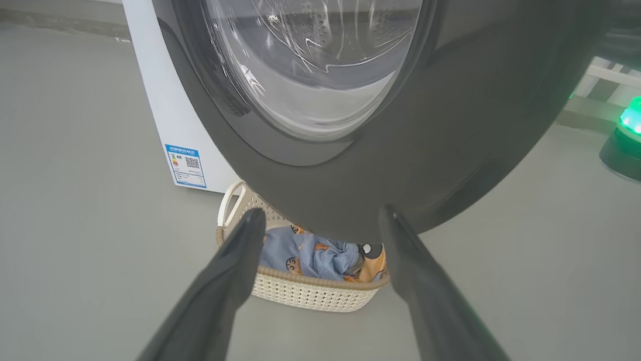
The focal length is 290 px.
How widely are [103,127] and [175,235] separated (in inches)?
16.56

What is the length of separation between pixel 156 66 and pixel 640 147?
0.536 m

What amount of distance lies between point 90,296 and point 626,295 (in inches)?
40.20

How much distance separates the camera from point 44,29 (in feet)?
3.673

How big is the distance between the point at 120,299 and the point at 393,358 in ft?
1.422

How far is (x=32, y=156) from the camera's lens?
25.28 inches

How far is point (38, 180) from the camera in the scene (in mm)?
600

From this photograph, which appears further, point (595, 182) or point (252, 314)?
point (595, 182)

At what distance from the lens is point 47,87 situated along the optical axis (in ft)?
2.741

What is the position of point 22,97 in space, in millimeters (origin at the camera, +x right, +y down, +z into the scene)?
(-834, -231, 783)

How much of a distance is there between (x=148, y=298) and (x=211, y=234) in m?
0.140

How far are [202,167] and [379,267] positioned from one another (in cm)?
37.6

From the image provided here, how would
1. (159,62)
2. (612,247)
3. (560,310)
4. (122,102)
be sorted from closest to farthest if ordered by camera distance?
(159,62) < (560,310) < (612,247) < (122,102)

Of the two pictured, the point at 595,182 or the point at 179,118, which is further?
the point at 595,182

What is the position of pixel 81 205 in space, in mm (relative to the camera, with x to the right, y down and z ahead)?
(-469, 49, 573)

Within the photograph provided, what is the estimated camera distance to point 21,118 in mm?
724

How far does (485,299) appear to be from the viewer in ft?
1.764

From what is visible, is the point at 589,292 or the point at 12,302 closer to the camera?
the point at 12,302

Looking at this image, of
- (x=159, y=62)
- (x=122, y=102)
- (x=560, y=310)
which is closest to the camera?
(x=159, y=62)

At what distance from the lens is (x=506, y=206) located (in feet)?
2.397

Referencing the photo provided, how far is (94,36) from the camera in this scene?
44.99 inches

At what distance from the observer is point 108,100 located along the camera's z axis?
835 millimetres

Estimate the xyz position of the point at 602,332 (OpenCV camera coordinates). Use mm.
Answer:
(528, 286, 511)
